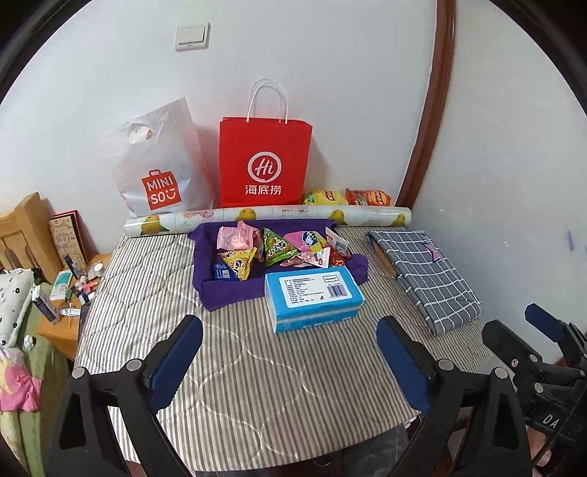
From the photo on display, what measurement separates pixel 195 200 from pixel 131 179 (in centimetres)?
18.2

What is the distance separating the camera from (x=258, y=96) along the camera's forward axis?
497 mm

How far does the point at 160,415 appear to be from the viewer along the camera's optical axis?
0.702 feet

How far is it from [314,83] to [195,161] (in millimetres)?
395

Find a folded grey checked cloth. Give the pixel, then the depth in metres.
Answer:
[426, 271], 0.501 metres

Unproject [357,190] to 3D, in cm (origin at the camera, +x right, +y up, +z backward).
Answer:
(23.5, 22.4, -74.1)

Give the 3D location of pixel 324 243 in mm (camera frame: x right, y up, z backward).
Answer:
(74, 24, -485)

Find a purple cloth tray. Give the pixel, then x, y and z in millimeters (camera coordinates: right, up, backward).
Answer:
(228,294), at (-108, -70, -381)

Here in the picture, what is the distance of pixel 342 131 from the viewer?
619mm

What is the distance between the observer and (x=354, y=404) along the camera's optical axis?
271 millimetres

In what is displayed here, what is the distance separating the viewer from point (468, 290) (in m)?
0.464

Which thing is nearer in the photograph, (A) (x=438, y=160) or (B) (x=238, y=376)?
(B) (x=238, y=376)

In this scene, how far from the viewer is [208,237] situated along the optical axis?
0.485 m

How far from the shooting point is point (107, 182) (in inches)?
20.29

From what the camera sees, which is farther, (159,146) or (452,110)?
(452,110)

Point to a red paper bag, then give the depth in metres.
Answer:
(264, 165), 0.526 metres

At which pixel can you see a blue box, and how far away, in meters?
(314, 294), 0.360 meters

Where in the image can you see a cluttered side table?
(70, 294)

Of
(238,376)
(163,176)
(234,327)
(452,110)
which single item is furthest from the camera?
(452,110)

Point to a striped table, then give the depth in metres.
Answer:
(239, 367), 0.302 metres

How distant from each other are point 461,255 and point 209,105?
89.5cm

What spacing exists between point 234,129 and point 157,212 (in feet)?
0.911

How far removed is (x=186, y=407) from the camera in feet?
0.774
